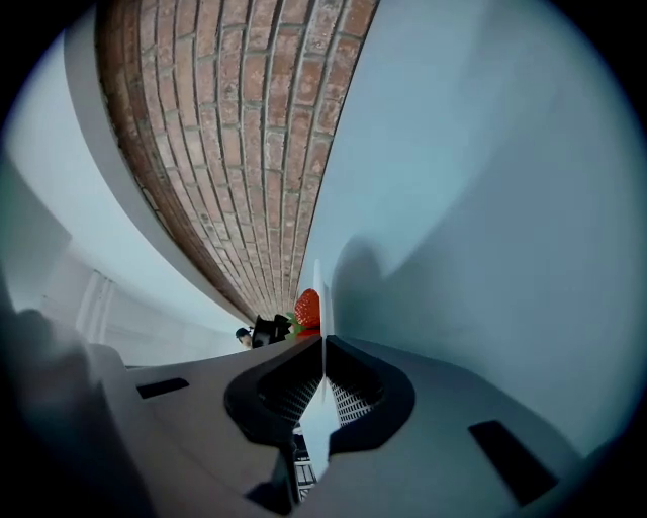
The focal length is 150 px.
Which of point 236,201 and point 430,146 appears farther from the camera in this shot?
point 236,201

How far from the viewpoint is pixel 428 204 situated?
8.7 centimetres

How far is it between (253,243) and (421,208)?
712 mm

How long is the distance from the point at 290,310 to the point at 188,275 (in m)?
1.231

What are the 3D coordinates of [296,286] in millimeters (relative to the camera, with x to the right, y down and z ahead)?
(-200, 225, 1140)

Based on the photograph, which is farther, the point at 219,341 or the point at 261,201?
the point at 219,341

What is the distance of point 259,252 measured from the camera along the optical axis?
74.6 centimetres

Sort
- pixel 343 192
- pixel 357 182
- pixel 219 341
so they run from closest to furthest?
pixel 357 182 → pixel 343 192 → pixel 219 341

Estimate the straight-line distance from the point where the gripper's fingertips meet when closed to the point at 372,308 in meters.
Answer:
0.069

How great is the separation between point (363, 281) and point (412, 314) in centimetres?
7.9

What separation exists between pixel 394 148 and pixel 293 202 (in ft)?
1.406

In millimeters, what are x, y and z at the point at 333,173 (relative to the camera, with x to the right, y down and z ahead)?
(24, -195, 325)

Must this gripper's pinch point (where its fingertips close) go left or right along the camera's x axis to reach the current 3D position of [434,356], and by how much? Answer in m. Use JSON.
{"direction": "right", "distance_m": 0.074}

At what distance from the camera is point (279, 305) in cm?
158.4

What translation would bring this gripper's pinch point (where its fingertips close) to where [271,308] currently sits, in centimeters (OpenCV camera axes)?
(-59.7, 54.2, 158.0)

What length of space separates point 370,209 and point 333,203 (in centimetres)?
16.6

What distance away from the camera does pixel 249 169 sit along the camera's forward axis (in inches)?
15.18

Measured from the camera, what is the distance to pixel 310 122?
0.967 feet

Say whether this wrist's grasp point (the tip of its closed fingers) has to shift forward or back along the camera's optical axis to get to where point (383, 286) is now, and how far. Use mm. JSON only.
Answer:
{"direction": "forward", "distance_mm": 25}

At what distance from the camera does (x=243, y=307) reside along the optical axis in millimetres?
1682

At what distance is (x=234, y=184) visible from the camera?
0.422 metres

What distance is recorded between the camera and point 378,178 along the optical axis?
147 mm

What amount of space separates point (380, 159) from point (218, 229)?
68.5cm

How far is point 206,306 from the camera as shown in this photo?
3.786ft

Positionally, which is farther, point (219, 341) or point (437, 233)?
point (219, 341)

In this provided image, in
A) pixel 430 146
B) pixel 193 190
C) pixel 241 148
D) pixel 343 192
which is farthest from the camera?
pixel 193 190

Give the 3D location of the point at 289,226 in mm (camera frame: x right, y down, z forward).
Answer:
(-134, -127, 599)
